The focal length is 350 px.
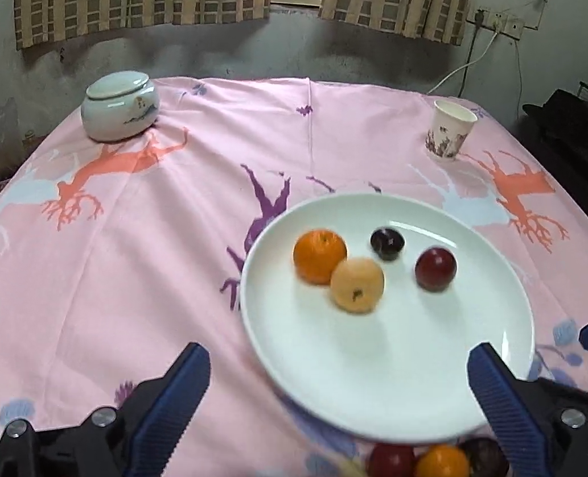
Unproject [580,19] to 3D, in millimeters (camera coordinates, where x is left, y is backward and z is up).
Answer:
(-1121, -844, 927)

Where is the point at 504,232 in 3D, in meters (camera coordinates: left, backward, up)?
(-0.258, -0.378, 0.009)

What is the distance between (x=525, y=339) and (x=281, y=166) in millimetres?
350

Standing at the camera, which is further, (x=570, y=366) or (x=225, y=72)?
(x=225, y=72)

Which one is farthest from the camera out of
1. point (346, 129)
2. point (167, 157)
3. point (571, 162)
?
point (571, 162)

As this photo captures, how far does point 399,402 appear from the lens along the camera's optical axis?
22.8 centimetres

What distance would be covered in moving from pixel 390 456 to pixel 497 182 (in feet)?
1.426

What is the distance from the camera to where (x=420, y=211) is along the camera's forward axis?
0.357 meters

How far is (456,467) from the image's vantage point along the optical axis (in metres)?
0.163

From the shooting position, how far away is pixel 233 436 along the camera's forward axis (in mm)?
209

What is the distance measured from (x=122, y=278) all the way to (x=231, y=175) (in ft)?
0.618

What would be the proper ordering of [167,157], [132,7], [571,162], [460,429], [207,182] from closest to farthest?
1. [460,429]
2. [207,182]
3. [167,157]
4. [132,7]
5. [571,162]

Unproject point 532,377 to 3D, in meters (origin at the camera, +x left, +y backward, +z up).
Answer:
(-0.211, -0.243, -0.126)

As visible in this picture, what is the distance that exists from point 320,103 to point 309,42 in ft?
1.922

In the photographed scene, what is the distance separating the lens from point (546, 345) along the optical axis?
26.2 cm

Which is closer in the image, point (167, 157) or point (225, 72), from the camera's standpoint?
point (167, 157)

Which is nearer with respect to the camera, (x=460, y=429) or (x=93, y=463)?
(x=93, y=463)

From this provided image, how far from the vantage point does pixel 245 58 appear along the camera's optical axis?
105.6 cm

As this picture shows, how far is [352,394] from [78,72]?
1.329m

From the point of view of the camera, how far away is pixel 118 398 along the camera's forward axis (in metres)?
0.219

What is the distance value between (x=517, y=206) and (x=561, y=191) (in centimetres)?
15.6

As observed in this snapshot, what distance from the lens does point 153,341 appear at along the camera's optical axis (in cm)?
25.7

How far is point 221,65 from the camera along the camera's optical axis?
3.493 ft
